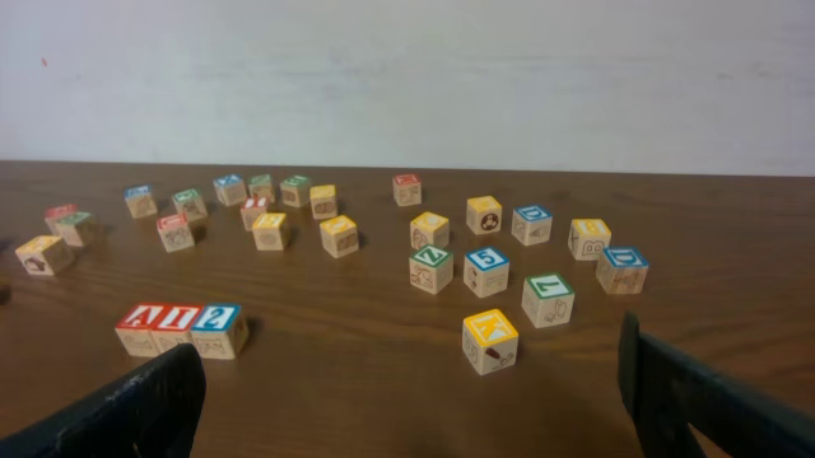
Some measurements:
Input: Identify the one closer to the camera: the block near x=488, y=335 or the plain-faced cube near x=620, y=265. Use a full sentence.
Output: Comparing the block near x=488, y=335 and the plain-faced cube near x=620, y=265, the smaller distance from the camera belongs to the block.
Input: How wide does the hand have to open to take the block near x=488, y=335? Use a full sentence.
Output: For the block near x=488, y=335, the width is 4.3 centimetres.
